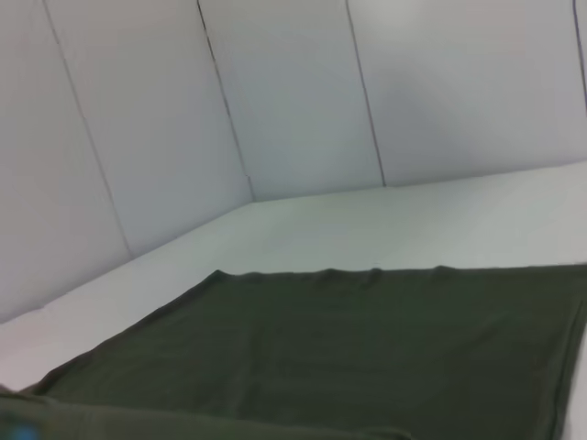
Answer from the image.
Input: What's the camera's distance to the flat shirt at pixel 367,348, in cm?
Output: 50.5 cm.
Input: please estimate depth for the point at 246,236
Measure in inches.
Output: 42.4 in.
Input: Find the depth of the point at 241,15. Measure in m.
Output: 1.223 m.
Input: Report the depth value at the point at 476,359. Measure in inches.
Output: 17.3 in.
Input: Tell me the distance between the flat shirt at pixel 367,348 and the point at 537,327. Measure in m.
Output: 0.144 m.
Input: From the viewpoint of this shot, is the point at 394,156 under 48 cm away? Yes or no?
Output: No.
